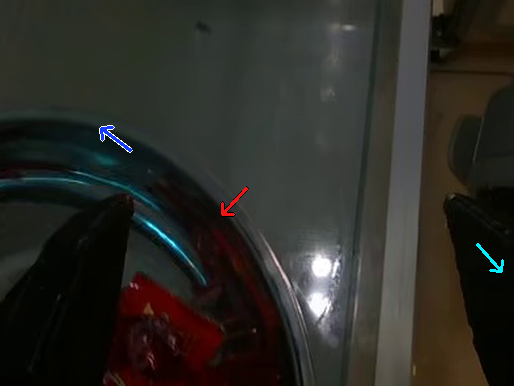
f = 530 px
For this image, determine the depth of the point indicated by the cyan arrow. ~0.083 m
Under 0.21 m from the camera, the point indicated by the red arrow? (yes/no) yes
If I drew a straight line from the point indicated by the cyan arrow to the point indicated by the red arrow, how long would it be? ~0.092 m
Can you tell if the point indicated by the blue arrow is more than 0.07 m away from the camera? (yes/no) yes
